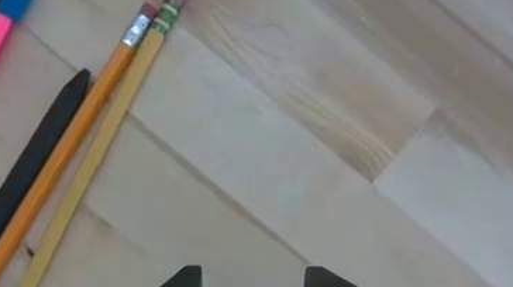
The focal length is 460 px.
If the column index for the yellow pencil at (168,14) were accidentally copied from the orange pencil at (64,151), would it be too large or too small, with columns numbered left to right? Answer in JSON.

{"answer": "too small"}

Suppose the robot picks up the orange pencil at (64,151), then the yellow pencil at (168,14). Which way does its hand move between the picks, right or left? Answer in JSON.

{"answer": "right"}

